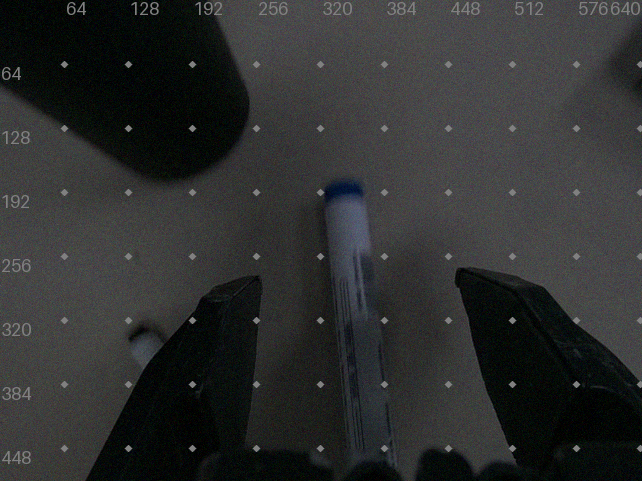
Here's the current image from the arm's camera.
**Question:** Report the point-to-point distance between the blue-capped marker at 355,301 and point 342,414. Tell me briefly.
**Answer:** roughly 32 mm

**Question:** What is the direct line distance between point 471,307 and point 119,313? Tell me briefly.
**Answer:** Around 108 mm, point to point.

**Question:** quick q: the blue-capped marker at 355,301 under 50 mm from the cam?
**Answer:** Nope.

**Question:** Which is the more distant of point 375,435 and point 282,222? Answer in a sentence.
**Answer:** Point 282,222 is the farther one.

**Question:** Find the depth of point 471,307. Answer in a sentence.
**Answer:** I'd say 99 mm.

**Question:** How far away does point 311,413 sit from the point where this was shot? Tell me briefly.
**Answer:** Roughly 113 mm from the viewpoint.

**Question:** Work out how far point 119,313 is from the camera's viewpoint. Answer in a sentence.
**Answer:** Point 119,313 sits about 129 mm away.

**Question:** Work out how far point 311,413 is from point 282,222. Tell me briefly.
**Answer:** Approximately 60 mm.

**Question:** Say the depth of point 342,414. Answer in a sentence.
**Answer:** The depth is 112 mm.

